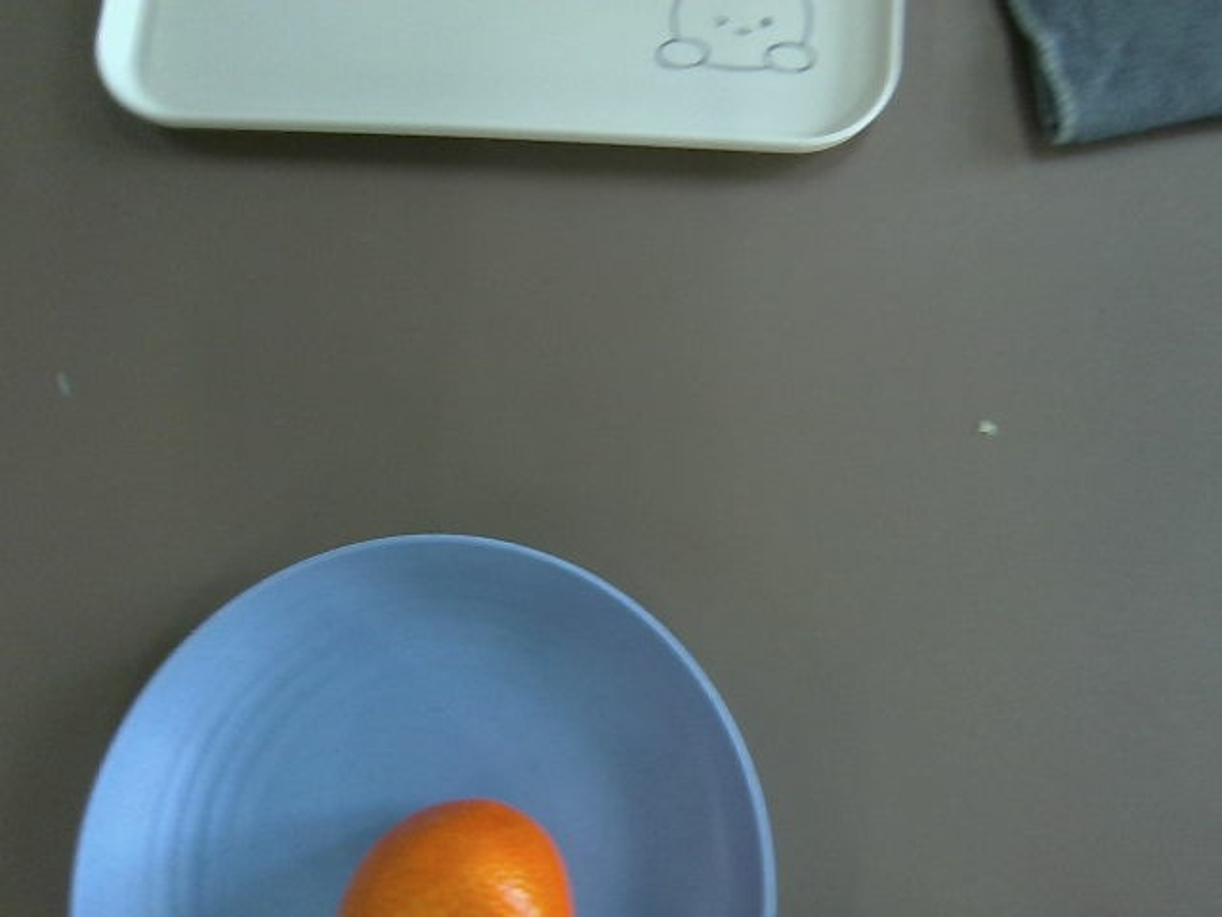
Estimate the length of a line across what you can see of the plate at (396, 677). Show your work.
Physical size ≈ 17.8 cm
Edge pixels: (121, 725), (734, 725)
Size in pixels = 734 - 121 = 613 px
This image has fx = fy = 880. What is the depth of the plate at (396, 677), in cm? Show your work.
Depth = focal length × physical size / size in pixels = 880 × 17.8 / 613 = 25.6 cm
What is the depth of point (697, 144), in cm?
29.8
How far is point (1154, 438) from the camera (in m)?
0.280
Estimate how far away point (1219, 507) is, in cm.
27.6
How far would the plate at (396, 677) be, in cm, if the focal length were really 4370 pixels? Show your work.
Depth = focal length × physical size / size in pixels = 4370 × 17.8 / 613 = 126.9 cm
